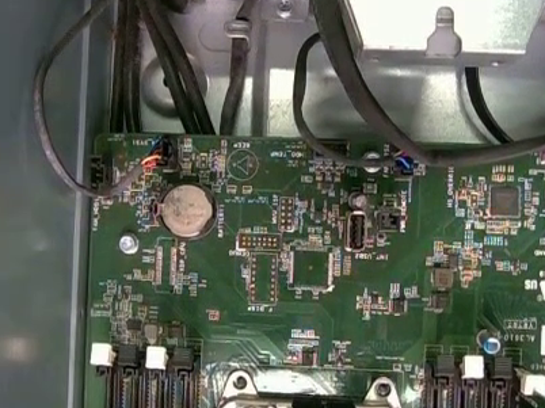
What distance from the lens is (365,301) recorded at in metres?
0.207

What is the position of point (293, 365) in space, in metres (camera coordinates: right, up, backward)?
(0.008, -0.063, -0.208)

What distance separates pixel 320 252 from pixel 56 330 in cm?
10.2

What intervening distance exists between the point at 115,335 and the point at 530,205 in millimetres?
170

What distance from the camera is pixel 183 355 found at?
19.4 centimetres

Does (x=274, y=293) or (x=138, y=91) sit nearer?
(x=274, y=293)

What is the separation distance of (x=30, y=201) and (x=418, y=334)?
0.147 meters

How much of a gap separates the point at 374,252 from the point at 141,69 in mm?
125

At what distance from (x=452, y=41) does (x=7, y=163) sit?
13.0 cm

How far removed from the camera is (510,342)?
202 mm

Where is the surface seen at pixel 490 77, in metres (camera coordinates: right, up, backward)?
(0.090, 0.052, -0.218)

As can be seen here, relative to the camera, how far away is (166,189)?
214 millimetres

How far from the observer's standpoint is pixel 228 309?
0.691ft

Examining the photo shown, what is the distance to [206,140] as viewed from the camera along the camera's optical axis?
0.214 m

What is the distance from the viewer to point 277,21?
0.226m

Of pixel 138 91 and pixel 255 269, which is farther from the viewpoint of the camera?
pixel 138 91

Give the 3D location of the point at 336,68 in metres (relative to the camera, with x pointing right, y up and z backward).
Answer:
(0.017, 0.036, -0.143)

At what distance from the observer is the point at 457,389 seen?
197 mm

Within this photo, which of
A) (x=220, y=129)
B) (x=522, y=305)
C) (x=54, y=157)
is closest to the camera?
(x=54, y=157)

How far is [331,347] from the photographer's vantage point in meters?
0.207

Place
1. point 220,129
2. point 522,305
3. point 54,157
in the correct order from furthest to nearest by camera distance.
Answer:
point 220,129 > point 522,305 > point 54,157

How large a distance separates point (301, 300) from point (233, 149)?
0.212 ft

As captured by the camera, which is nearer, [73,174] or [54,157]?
[54,157]
